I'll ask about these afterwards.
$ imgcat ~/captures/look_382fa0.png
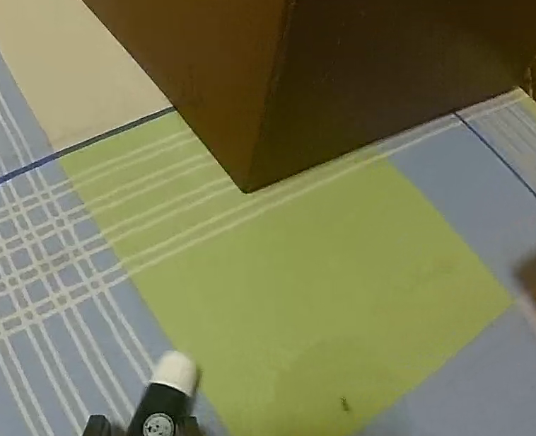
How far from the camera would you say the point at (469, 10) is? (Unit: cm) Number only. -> 22.8
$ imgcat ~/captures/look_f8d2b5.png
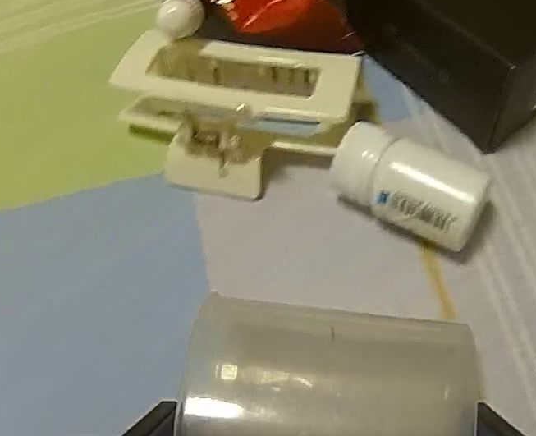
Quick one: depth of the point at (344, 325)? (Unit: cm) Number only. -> 15.0
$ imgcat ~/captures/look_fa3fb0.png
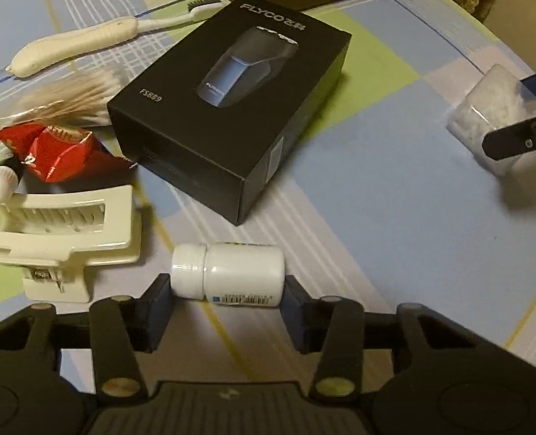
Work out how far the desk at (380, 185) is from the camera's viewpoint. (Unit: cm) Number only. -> 20.9
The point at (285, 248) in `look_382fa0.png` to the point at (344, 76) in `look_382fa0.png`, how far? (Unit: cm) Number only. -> 7.6
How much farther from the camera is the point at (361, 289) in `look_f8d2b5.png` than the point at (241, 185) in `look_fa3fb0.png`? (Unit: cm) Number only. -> 3.8
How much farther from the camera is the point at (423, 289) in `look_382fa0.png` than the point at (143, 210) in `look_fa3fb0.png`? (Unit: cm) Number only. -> 4.3
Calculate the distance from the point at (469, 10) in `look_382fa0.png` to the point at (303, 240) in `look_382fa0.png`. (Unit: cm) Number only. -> 13.8
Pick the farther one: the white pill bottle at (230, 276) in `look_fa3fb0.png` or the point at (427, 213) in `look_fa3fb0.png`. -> point at (427, 213) in `look_fa3fb0.png`
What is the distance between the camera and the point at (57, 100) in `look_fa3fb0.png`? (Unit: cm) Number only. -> 17.2
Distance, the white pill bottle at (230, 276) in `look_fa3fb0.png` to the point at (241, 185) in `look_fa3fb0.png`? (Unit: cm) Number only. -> 3.8
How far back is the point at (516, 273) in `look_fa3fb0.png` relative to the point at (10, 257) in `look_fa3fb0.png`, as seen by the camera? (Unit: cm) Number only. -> 5.7
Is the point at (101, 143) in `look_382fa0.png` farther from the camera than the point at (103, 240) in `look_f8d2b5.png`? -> yes
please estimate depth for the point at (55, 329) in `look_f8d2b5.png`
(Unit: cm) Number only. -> 19.5
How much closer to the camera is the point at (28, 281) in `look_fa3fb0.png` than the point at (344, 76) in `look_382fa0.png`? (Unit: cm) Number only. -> 6.2
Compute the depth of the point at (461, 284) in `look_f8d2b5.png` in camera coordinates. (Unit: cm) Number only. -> 18.8
